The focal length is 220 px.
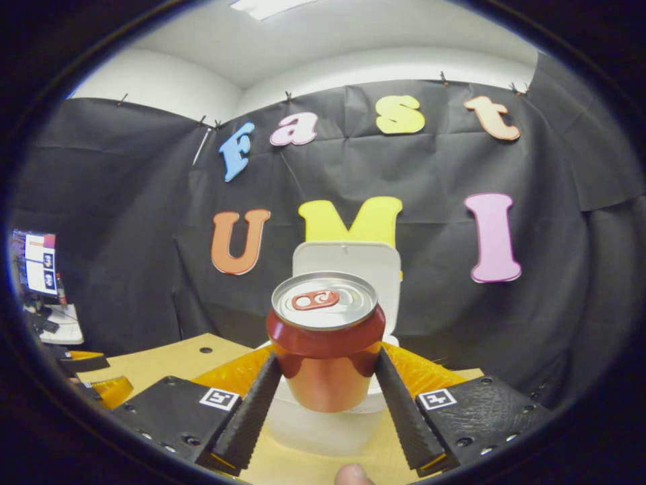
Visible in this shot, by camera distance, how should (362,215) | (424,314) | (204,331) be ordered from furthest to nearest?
1. (204,331)
2. (362,215)
3. (424,314)

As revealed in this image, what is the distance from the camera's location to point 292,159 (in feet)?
2.75

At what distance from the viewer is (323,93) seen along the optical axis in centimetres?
84.7

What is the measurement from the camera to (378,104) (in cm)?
72.7

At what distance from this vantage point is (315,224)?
0.75m

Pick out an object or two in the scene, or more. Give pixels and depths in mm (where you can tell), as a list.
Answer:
- white plastic desktop garbage bin (328, 420)
- red aluminium pop can (325, 347): 87 mm

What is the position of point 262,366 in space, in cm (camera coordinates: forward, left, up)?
(10.1, 3.6, -8.0)

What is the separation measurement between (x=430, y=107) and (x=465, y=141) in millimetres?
246

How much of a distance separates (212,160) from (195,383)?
128.3 cm

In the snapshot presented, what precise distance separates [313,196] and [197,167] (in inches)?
32.49

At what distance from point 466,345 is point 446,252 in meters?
0.36

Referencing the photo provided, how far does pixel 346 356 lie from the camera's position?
0.288 ft

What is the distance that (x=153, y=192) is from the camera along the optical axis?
2.806 ft

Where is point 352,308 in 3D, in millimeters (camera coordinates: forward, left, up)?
(98, -14, -36)

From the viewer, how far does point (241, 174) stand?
0.94 meters

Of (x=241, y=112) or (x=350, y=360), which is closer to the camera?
(x=350, y=360)

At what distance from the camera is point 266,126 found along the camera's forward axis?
0.95 m

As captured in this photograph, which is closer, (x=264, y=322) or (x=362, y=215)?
(x=362, y=215)
